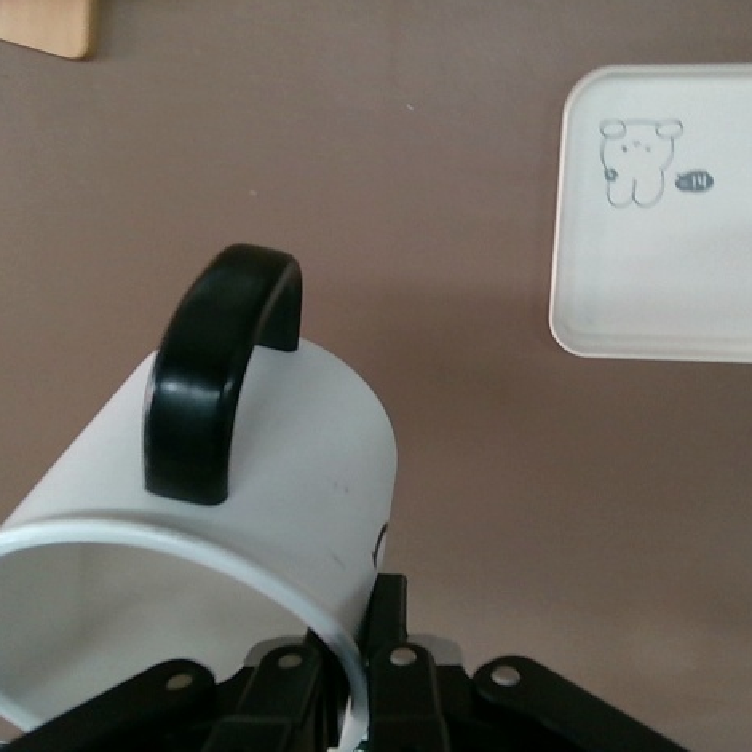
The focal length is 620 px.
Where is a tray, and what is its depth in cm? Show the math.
Pixel: (706, 173)
Endpoints: (729, 66), (729, 360)
Span in pixels = 360 − 66 = 294 px
True span ≈ 22.3 cm
Depth = focal length × true span ÷ span in pixels = 620 × 22.3 ÷ 294 = 47.0 cm
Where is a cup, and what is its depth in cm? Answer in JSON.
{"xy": [109, 577], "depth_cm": 17.4}
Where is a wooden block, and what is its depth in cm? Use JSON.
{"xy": [50, 18], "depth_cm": 47.1}
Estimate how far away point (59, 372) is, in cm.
58.9
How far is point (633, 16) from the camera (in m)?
0.435
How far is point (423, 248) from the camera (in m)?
0.509
